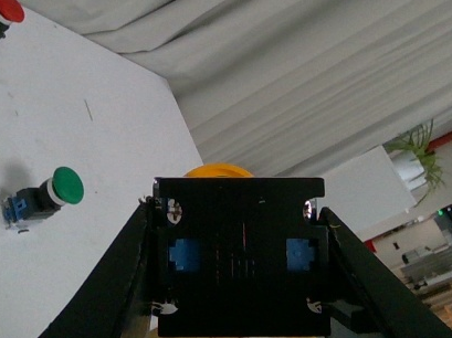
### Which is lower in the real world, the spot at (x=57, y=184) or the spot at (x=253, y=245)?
the spot at (x=57, y=184)

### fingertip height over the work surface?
0.283 m

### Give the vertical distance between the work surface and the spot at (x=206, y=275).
0.278 m

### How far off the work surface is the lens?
0.314 m

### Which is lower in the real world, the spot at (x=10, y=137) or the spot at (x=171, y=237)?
the spot at (x=10, y=137)

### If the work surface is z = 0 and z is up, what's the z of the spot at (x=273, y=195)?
0.296 m

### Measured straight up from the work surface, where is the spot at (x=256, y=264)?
0.287 m

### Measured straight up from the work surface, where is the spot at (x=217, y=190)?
0.287 m

